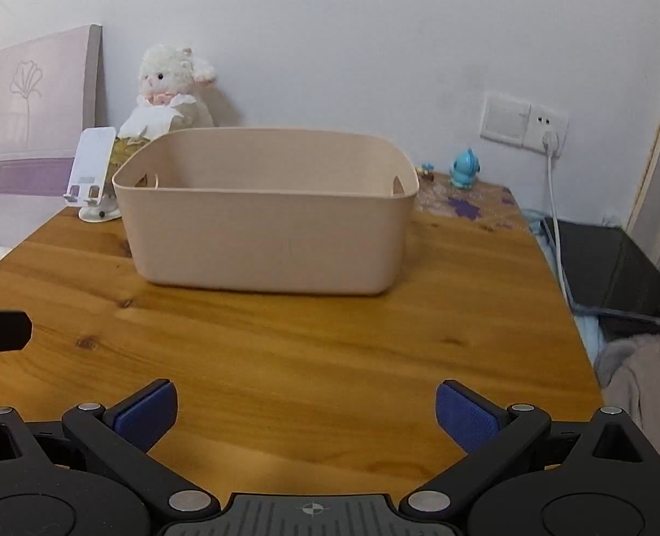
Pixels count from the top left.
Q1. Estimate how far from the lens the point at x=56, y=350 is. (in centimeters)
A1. 30.6 cm

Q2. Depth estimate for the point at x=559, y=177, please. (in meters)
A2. 0.697 m

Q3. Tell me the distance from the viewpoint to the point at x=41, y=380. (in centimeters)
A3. 27.5 cm

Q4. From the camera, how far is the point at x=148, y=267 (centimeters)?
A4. 37.0 cm

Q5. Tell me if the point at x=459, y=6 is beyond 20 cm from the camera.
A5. yes

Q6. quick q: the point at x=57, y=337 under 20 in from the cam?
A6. yes

